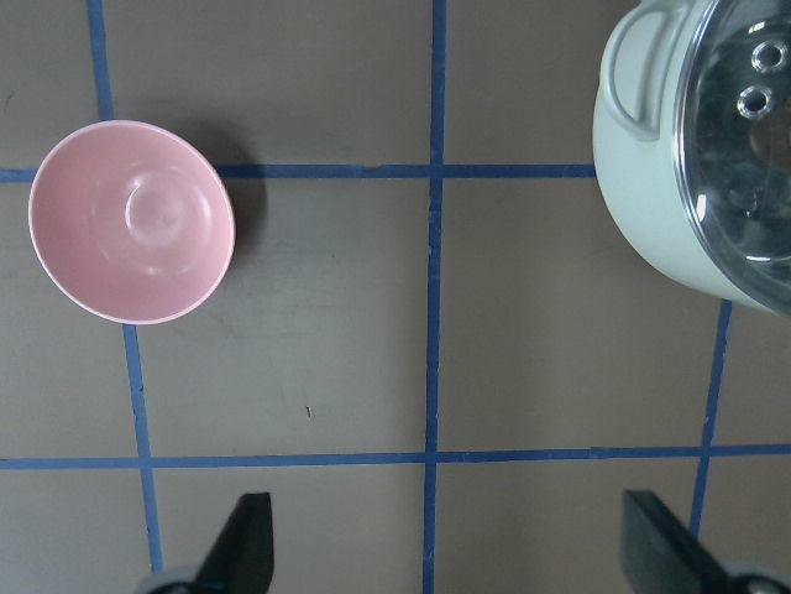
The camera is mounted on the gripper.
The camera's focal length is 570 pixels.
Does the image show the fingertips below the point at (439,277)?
Yes.
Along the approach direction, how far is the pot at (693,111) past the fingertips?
15.9cm.
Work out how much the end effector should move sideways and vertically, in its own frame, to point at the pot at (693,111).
Right 14.5cm / up 14.1cm.
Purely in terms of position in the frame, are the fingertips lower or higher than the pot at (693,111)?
Lower.
